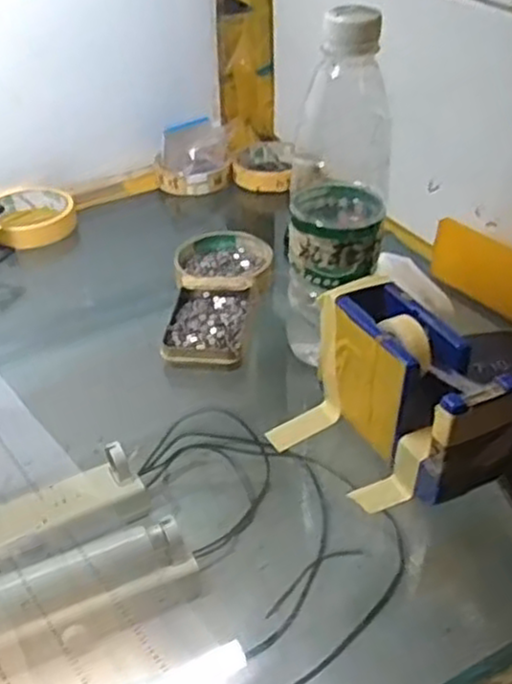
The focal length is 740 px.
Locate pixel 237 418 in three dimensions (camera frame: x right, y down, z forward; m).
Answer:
(-0.018, 0.073, 0.699)

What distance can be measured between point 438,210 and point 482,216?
0.172 ft

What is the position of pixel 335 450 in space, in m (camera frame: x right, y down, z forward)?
(0.070, 0.097, 0.650)

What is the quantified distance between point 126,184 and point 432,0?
354 mm

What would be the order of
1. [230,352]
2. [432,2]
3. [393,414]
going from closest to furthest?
1. [393,414]
2. [230,352]
3. [432,2]

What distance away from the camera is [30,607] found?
375 millimetres

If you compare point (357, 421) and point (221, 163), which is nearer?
point (357, 421)

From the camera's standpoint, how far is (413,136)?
2.207ft

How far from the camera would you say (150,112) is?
869mm

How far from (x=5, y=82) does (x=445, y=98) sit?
0.481 metres

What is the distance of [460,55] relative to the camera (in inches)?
23.43

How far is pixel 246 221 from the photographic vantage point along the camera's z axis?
2.731ft

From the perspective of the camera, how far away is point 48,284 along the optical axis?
74.7 cm

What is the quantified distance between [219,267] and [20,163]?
34.1 centimetres

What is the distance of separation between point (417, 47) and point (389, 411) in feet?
1.120

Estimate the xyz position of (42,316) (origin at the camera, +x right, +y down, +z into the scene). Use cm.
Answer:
(-21.5, -2.4, 74.3)

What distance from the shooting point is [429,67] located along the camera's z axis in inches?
24.87

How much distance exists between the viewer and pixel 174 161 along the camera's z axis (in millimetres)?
817

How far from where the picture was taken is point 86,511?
437 millimetres

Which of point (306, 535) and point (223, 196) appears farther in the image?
point (223, 196)

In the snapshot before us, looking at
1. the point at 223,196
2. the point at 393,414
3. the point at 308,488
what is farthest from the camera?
the point at 223,196

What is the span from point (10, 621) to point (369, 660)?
287mm
